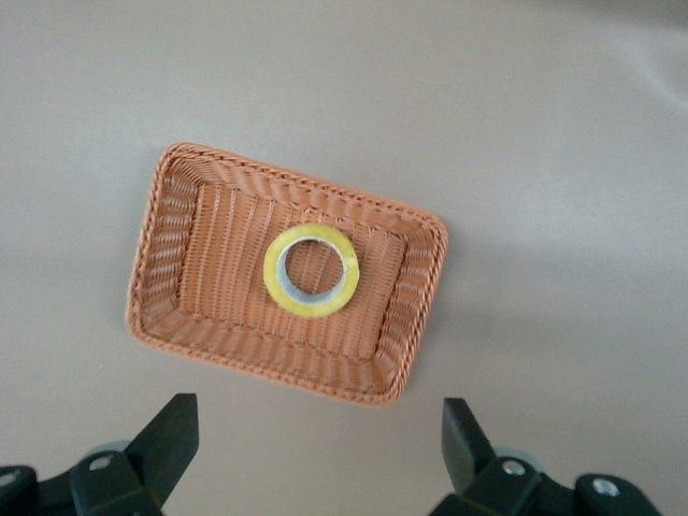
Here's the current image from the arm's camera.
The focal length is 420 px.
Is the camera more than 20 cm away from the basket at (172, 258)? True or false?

true

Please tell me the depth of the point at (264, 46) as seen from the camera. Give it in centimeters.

51.0 cm

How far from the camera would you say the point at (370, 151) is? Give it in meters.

0.528 m

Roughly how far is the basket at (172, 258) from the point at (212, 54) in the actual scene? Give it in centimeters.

25.8 cm

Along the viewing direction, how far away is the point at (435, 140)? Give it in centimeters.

52.8 cm

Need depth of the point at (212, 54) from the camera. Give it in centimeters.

51.0 cm

